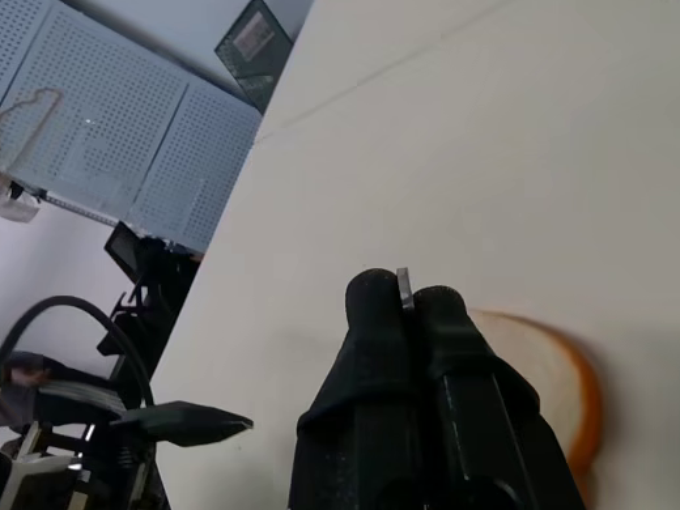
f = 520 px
Is the bread at (555,378) less than 30cm out from the lens?
[A] No
[B] Yes
B
How far does the surface at (246,76) lie from the point of view of this shot?
[A] 259.2cm
[B] 26.7cm
[C] 57.0cm
[D] 121.5cm
D
Which one is deeper in the image, the surface at (17,71) or the surface at (472,339)?
[A] the surface at (17,71)
[B] the surface at (472,339)
A
how far away is the surface at (273,502) from the camera in this shot
[A] 27.6cm
[B] 18.7cm
[C] 12.6cm
[D] 40.8cm
A
Which is farther out, the surface at (527,365) or the surface at (458,353)?
[A] the surface at (458,353)
[B] the surface at (527,365)
B
